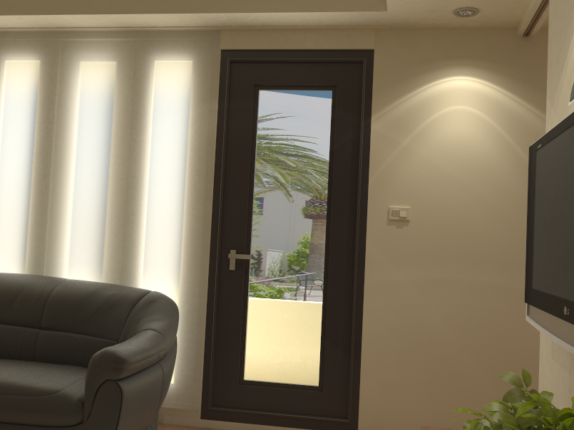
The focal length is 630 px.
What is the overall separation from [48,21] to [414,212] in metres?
2.72

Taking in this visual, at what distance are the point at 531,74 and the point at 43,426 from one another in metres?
3.37

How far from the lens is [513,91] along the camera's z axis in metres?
3.84

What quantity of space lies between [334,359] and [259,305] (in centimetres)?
59

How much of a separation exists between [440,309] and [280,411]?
120 cm

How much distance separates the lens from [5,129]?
443 centimetres

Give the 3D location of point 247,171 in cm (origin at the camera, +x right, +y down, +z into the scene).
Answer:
(-26, -28, 414)

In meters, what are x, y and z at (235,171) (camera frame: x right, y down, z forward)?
(-0.34, -0.28, 4.16)

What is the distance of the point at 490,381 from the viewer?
3.78m

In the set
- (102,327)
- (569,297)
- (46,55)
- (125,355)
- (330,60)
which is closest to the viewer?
(569,297)

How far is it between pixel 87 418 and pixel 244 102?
214 centimetres

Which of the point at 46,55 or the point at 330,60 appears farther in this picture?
the point at 46,55

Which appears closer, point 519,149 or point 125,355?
point 125,355

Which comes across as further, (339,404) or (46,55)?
(46,55)

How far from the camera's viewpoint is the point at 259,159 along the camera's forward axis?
13.7ft

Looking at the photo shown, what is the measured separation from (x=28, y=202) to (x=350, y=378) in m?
2.46

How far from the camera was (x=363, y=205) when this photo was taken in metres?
3.97

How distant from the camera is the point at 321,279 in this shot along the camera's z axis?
13.3 feet

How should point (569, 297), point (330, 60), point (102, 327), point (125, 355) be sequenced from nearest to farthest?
1. point (569, 297)
2. point (125, 355)
3. point (102, 327)
4. point (330, 60)

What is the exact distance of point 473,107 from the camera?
3.88m

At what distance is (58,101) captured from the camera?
4.37 meters

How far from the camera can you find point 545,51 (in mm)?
3812

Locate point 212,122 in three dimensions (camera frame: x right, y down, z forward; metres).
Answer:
(-0.49, -0.61, 4.16)
